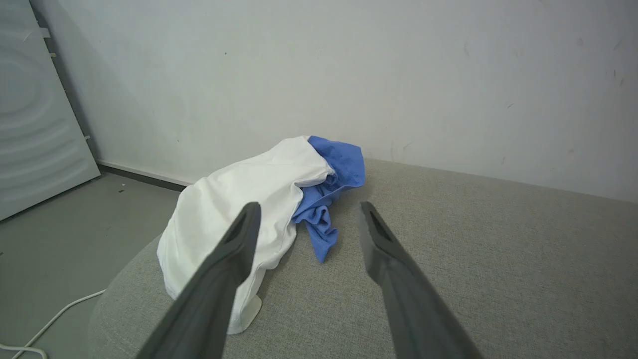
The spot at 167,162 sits 110.3 centimetres from the camera.
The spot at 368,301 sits 24.5 centimetres from the camera.
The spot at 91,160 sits 120.9 centimetres from the camera.
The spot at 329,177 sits 36.8 centimetres from the camera.
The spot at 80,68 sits 103.6 centimetres from the camera.
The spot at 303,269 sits 27.9 centimetres from the camera.
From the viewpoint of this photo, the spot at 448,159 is 63.6 centimetres away.
